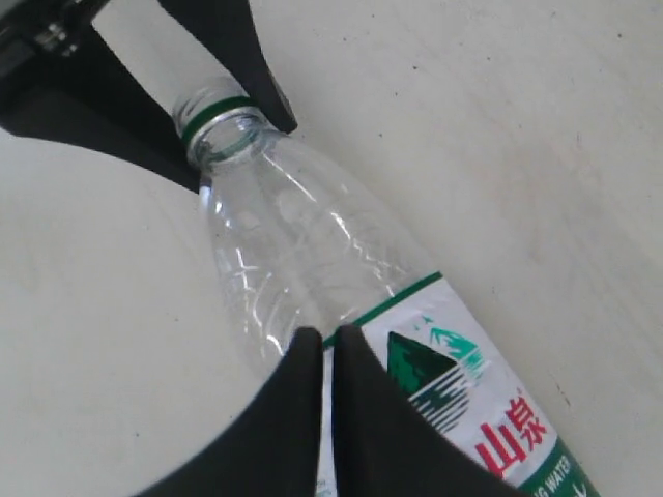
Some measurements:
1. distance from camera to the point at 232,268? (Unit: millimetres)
The camera is separated from the point at 232,268 by 162 millimetres.
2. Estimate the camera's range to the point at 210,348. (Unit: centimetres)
The z-distance from the camera to the point at 210,348 is 20.9 centimetres.
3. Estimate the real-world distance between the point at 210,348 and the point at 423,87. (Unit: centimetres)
The estimated distance from the point at 423,87 to the point at 210,348 is 13.4 centimetres.
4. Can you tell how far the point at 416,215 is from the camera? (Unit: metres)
The point at 416,215 is at a depth of 0.191 metres.
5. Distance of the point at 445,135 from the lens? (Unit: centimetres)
The z-distance from the camera to the point at 445,135 is 19.2 centimetres.
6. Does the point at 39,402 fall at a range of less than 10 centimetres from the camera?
No.
